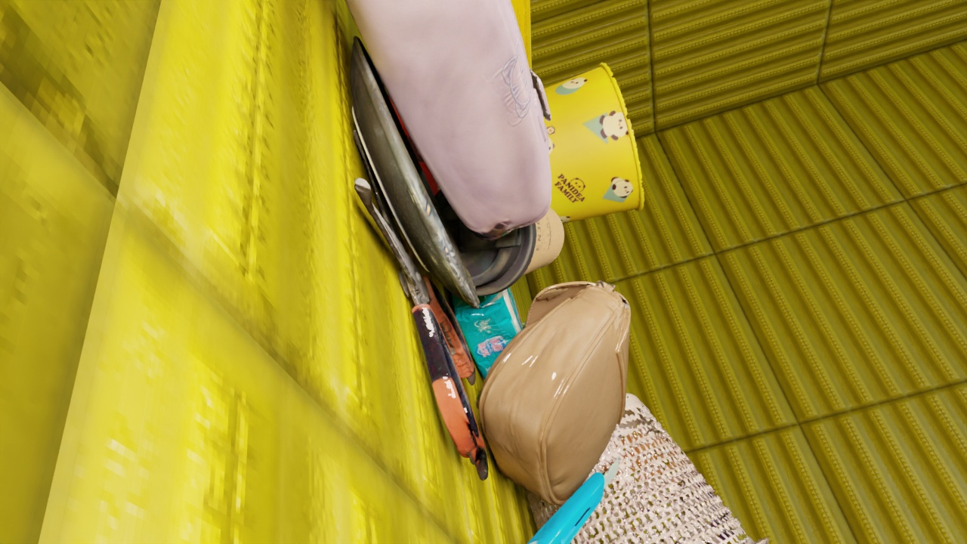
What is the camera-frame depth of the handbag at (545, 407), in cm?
57.7
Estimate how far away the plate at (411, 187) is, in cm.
43.0
